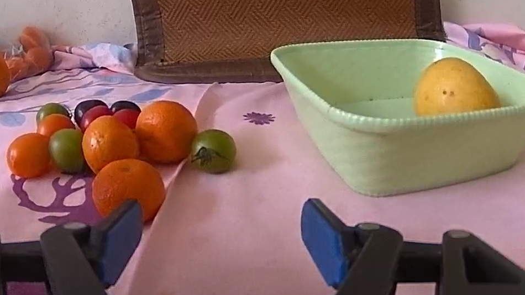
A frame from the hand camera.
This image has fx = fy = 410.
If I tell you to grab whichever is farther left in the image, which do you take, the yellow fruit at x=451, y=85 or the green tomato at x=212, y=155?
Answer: The green tomato
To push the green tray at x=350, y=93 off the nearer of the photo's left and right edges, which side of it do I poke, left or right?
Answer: Left
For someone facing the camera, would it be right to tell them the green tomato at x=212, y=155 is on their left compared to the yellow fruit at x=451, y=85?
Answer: No
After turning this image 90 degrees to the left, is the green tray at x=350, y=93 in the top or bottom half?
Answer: Top
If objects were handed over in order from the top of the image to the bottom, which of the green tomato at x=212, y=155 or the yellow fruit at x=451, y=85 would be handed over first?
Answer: The yellow fruit
